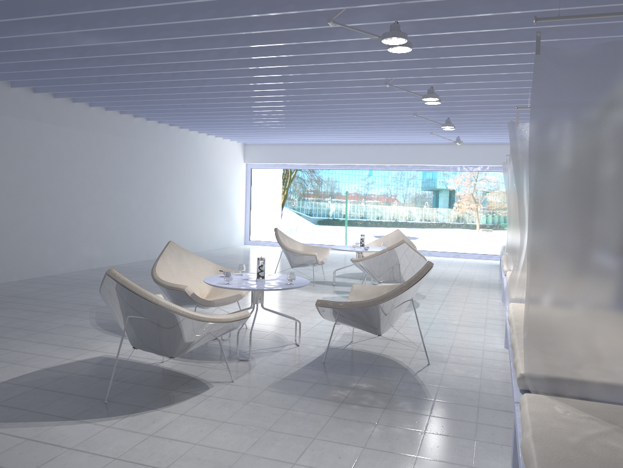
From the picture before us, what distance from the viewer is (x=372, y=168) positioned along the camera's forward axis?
12.3 metres

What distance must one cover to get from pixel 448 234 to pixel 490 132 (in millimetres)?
4201

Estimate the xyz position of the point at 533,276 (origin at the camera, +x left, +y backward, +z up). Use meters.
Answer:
(-0.97, -2.37, -0.19)

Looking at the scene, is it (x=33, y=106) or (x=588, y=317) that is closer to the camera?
(x=588, y=317)

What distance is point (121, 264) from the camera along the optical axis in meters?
9.00

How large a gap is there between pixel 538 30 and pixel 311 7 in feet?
6.00

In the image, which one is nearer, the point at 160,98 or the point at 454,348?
the point at 454,348

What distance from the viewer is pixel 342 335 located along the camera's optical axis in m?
4.71

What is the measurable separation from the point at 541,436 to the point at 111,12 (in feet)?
13.4

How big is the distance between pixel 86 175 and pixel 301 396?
20.3 feet

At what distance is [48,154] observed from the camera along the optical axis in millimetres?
7406

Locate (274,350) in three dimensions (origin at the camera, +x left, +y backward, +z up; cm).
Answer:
(29, -417, -90)

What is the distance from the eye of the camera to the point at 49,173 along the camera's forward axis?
7.45m

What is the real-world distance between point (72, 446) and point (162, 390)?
0.77 meters

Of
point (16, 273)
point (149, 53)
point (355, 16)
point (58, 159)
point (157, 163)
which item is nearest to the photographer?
point (355, 16)

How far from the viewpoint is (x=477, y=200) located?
516 inches

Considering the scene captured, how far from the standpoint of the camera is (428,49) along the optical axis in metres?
4.78

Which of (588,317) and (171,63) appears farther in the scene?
(171,63)

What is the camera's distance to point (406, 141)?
1147 centimetres

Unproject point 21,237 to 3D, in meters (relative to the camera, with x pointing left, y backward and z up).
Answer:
(3.79, -7.06, -0.05)

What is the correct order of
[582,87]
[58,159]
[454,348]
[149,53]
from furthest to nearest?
1. [58,159]
2. [149,53]
3. [454,348]
4. [582,87]

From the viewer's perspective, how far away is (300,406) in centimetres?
306

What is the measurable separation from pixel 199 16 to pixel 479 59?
2.59 metres
